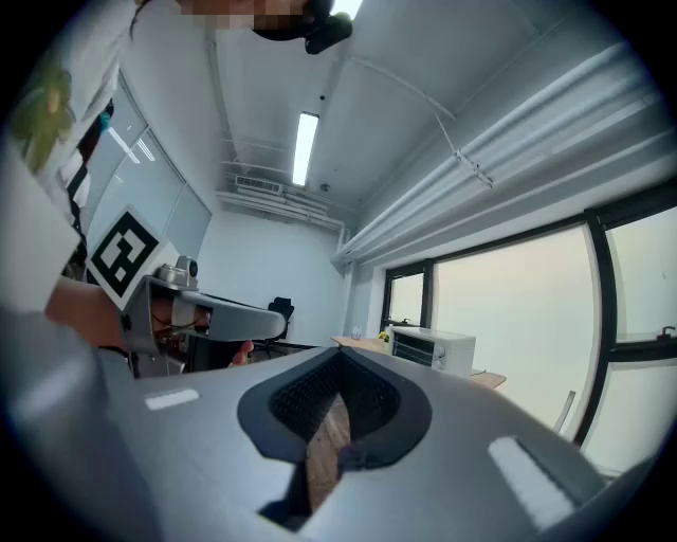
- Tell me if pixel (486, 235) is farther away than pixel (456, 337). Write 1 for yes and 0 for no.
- 1
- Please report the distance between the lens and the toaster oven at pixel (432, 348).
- 2.1 feet.
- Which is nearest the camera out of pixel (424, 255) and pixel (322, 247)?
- Pixel (424, 255).
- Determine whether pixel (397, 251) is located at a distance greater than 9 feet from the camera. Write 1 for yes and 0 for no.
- 0
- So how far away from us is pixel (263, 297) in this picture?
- 9.6 feet.
